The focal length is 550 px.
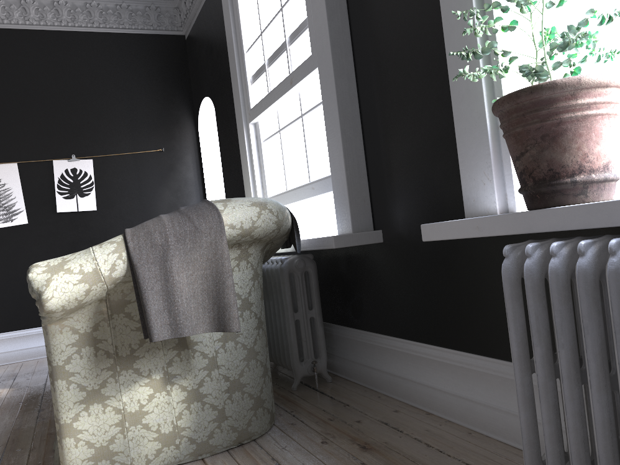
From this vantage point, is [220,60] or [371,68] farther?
[220,60]

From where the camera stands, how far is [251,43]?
169 inches

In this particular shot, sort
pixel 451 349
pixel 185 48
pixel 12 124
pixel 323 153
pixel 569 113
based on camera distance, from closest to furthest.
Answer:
pixel 569 113, pixel 451 349, pixel 323 153, pixel 12 124, pixel 185 48

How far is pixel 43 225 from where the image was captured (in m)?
5.91

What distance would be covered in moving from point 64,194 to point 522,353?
18.2 feet

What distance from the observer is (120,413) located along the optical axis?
2268mm

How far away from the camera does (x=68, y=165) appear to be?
603cm

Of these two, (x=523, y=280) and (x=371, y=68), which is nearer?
(x=523, y=280)

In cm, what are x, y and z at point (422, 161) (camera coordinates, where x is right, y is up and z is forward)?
(53, 33, 258)

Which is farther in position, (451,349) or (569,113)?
(451,349)

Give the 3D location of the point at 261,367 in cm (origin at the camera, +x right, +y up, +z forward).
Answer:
(-23, -66, 266)

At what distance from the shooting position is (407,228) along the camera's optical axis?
9.02 ft

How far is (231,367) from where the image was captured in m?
2.50

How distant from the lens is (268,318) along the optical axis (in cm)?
368

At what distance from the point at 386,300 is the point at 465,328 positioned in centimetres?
66

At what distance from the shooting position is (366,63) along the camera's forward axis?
2.94 meters

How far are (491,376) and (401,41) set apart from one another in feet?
5.17

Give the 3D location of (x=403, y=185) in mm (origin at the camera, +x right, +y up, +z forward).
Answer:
(464, 231, 2744)

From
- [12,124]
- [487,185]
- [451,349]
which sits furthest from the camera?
[12,124]

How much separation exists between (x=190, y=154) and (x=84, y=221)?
4.68 feet

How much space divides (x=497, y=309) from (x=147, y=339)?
145 cm

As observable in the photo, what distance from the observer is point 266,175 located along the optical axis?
14.5ft

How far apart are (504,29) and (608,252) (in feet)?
2.57
